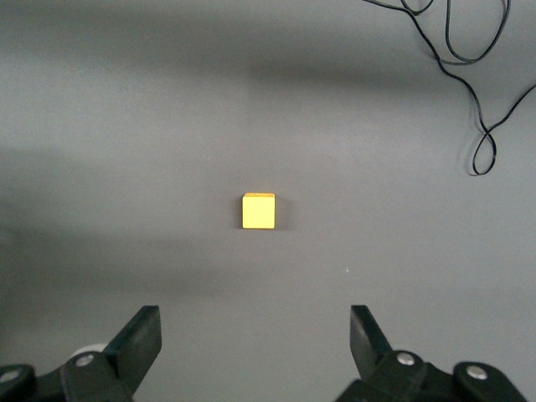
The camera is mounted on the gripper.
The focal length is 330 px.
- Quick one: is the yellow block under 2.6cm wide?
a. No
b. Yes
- a
